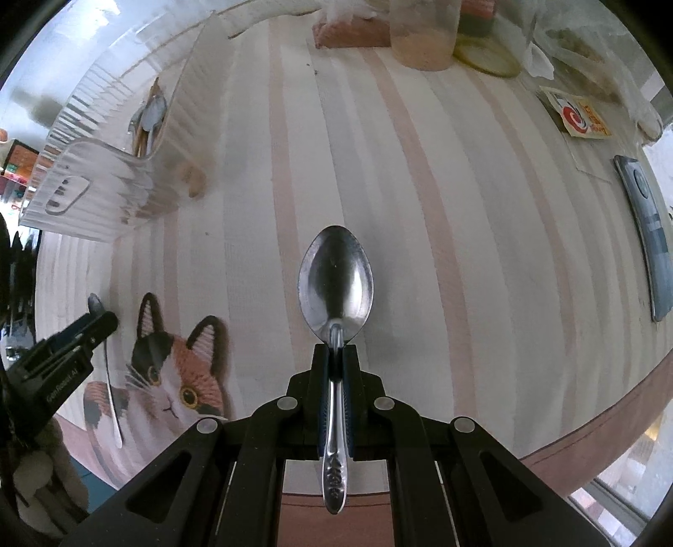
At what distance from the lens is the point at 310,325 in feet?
0.404

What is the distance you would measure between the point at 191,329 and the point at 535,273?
22.5 centimetres

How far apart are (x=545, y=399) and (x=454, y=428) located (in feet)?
0.392

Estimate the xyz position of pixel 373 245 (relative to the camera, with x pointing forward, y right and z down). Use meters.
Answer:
(0.140, 0.021, -0.023)

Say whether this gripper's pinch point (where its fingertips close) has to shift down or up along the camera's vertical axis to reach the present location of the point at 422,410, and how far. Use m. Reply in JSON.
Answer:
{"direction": "down", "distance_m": 0.033}

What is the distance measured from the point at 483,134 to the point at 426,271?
110 millimetres

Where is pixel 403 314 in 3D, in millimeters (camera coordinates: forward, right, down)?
(135, 36, 14)

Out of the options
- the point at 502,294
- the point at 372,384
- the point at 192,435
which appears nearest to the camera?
the point at 192,435

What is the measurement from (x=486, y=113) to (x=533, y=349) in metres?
0.167

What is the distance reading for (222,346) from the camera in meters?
0.150

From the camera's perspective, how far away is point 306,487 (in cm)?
13.5

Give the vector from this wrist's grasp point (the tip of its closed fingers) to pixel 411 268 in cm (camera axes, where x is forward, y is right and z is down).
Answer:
(0.7, 4.0, -4.7)

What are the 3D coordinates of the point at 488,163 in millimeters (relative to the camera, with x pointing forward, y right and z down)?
(133, 99, -80)

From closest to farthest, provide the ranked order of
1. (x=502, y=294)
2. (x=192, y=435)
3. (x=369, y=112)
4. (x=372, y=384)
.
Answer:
(x=192, y=435) → (x=372, y=384) → (x=502, y=294) → (x=369, y=112)

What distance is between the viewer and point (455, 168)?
13.6 centimetres

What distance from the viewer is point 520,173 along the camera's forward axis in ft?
0.423

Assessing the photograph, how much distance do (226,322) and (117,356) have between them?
0.449 ft

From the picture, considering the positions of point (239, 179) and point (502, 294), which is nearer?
point (502, 294)

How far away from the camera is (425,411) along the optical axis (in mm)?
129

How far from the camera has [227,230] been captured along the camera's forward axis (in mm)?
155

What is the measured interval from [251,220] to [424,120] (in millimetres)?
134

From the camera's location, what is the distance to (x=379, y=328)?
13.7 cm

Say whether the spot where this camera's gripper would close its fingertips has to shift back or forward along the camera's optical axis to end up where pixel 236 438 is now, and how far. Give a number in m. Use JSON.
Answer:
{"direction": "back", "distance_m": 0.065}

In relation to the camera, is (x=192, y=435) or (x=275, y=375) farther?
(x=275, y=375)

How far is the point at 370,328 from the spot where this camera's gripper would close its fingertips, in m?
0.024

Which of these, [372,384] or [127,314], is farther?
[127,314]

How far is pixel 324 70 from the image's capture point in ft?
0.513
